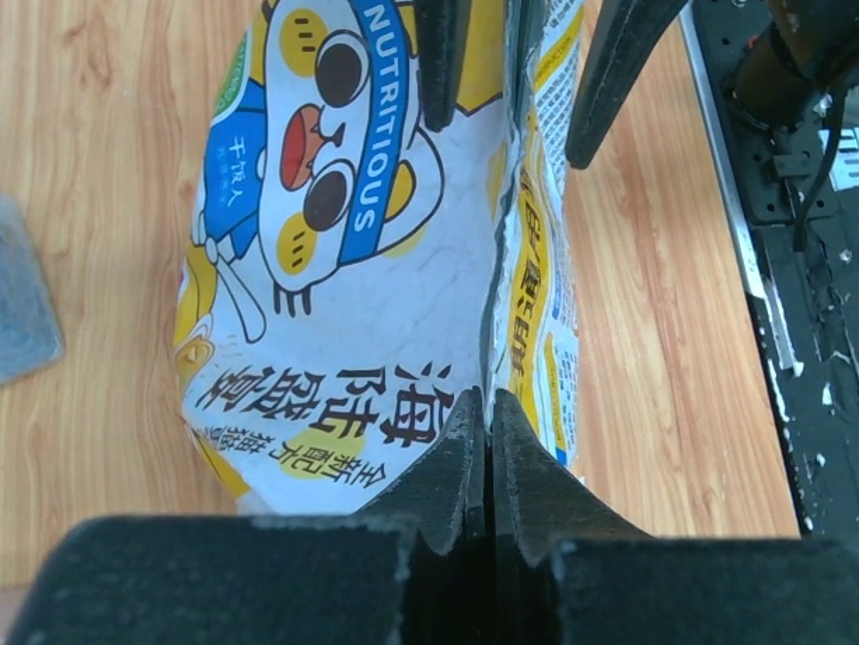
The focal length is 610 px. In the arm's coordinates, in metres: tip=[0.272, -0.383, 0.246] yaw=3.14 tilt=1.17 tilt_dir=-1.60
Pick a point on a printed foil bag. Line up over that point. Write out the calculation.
Printed foil bag: at (355, 209)
Where the gripper would land: (463, 465)
Gap right in the picture ~ -0.043 m
Gap up in the picture ~ 0.071 m
Picture right, in the arm's axes = (cos(yaw), sin(yaw)) = (cos(3.14), sin(3.14)) = (-1.000, 0.002)
Picture up, in the arm's axes = (-sin(yaw), cos(yaw)) = (-0.002, -1.000)
Move = gap right * picture right + gap up * picture up = -0.043 * (-1.000, 0.002) + 0.071 * (-0.002, -1.000) = (0.043, -0.071) m
Goal = tip + move = (0.272, -0.383) + (0.043, -0.071) = (0.315, -0.454) m
Distance to move = sqrt(0.043**2 + (-0.071)**2) = 0.083 m
Lined up to begin with (within 0.02 m)? 0.083 >= 0.02, so no
